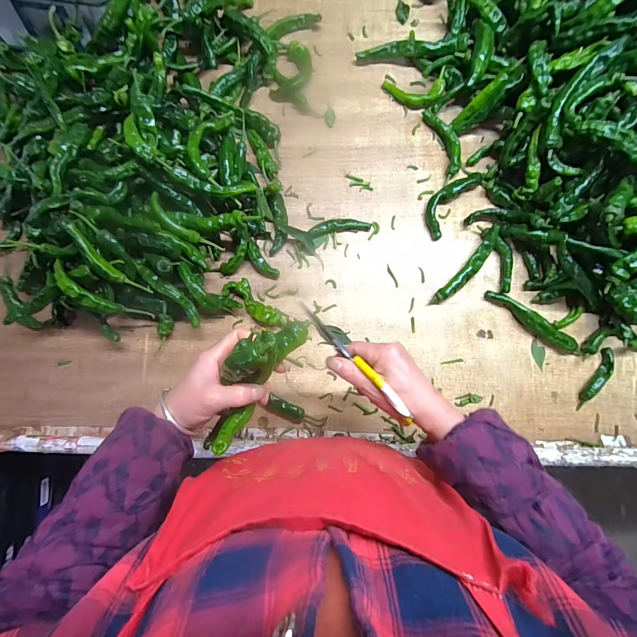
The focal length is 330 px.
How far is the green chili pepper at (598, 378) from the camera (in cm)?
50.3
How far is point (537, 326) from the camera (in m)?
0.499
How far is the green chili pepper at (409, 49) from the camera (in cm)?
55.9
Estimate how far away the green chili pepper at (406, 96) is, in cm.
56.2
